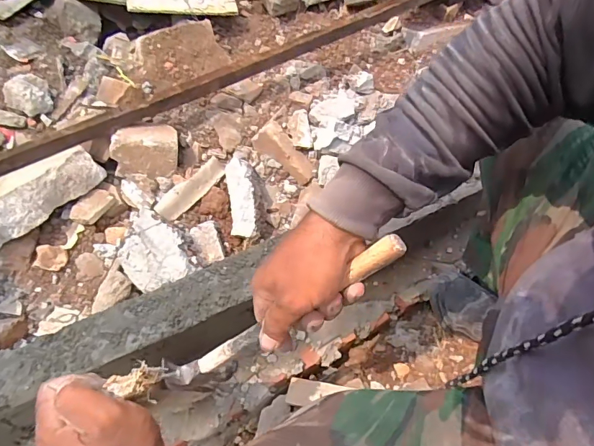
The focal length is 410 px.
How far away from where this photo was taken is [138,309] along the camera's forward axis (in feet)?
1.92

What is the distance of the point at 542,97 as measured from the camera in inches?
13.18

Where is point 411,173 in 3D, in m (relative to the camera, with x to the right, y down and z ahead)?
(0.092, -0.040, 0.334)

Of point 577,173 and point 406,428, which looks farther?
point 577,173

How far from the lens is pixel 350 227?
13.15 inches

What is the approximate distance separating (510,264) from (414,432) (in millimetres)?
305

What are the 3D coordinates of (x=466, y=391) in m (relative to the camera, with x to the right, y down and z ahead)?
(0.150, 0.150, 0.367)

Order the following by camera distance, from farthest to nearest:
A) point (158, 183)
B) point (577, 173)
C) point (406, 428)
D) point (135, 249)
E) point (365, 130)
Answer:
point (365, 130), point (158, 183), point (135, 249), point (577, 173), point (406, 428)

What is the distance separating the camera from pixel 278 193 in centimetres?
94.4

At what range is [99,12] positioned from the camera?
1.14m

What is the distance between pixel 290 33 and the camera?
4.040 ft

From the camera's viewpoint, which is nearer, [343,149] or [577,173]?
[577,173]

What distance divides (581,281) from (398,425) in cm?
16.0

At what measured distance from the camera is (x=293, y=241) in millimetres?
341

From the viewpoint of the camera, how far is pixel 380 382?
75.1 centimetres

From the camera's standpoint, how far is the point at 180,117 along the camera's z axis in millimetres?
992

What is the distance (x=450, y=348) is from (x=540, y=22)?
62.5 cm

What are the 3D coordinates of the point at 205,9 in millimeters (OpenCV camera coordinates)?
(-256, -599, 1156)

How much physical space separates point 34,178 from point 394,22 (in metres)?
1.02

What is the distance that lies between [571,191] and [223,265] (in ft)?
1.52

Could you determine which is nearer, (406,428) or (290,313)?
(406,428)

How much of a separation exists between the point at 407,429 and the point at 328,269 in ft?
0.41

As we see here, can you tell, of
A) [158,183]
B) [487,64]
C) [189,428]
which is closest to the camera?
[487,64]
